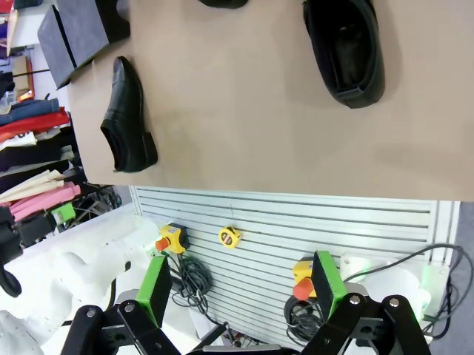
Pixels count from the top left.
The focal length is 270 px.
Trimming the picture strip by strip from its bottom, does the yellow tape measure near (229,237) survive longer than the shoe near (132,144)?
no
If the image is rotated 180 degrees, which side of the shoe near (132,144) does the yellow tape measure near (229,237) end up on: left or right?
left
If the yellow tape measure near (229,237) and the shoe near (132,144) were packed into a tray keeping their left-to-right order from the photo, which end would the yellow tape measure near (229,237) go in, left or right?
right
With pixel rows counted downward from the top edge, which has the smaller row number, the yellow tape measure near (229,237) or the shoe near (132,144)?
the shoe
